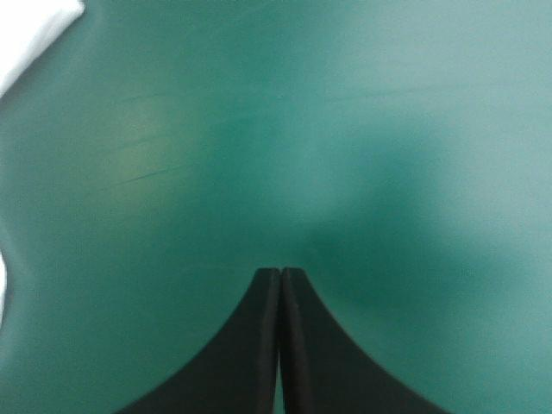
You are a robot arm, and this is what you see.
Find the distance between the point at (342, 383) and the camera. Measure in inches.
About 2.7 inches.
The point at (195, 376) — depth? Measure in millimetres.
Its depth is about 69 millimetres.
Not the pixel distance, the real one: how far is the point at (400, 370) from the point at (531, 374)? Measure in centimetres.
~3.9 centimetres
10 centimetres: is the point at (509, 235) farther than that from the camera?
yes
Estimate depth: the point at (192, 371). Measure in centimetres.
It's about 7.1 centimetres away.
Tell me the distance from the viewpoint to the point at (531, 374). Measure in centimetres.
About 13.3 centimetres from the camera.
